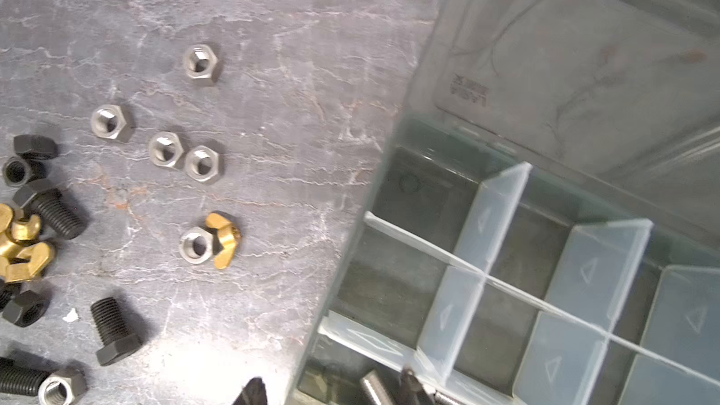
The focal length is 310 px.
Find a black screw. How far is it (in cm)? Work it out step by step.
Pixel: (122, 342)
Edge pixels: (95, 302), (122, 358)
Size in the image = √((122 − 95)² + (358 − 302)²) = 62 px
True size ≈ 4.2 cm
Distance = focal length × true size / size in the image = 310 × 4.2 / 62 = 21.0 cm
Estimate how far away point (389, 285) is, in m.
0.22
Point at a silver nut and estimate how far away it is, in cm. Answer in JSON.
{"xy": [62, 388], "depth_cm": 22.3}
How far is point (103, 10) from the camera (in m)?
0.24
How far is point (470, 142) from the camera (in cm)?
18.3
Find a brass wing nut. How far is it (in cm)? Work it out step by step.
Pixel: (227, 231)
Edge pixels: (220, 215), (230, 262)
Size in the image = √((230 − 220)² + (262 − 215)²) = 48 px
True size ≈ 3.4 cm
Distance = focal length × true size / size in the image = 310 × 3.4 / 48 = 22.0 cm
